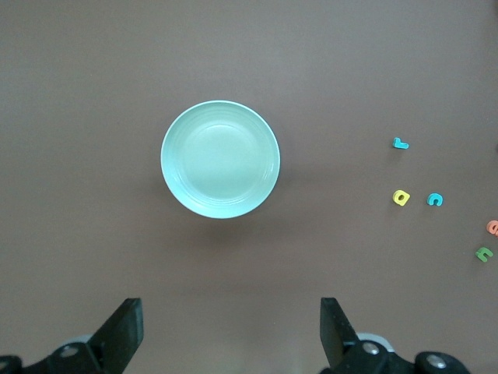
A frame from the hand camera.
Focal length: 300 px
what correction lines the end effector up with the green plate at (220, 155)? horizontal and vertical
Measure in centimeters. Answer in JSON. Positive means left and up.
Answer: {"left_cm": 4.4, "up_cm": 9.1}
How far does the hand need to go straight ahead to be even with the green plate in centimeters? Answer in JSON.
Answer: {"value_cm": 36.7}
